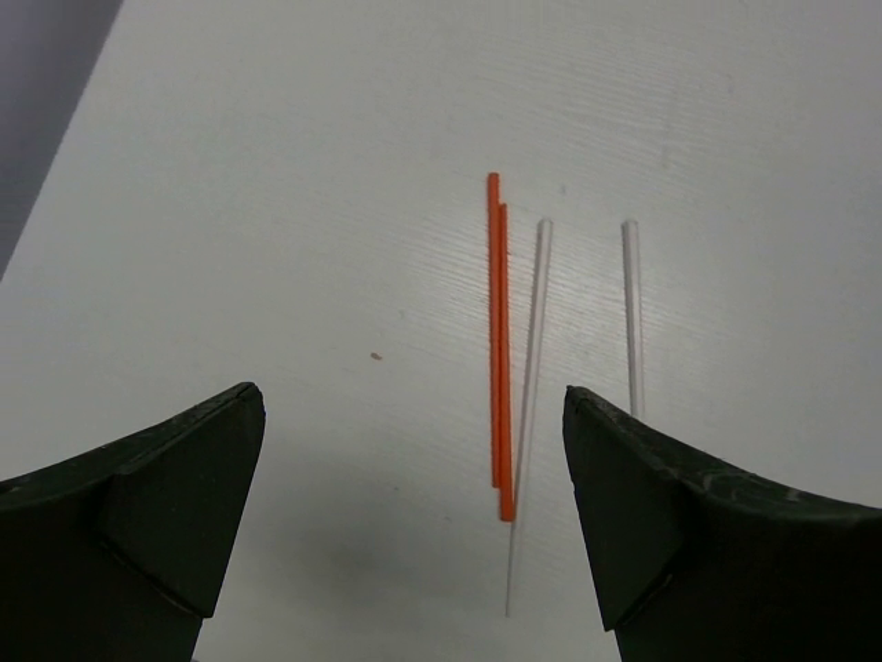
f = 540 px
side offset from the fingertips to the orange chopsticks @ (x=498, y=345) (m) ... 0.044 to the right
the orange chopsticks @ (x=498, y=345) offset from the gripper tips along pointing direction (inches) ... 4.7
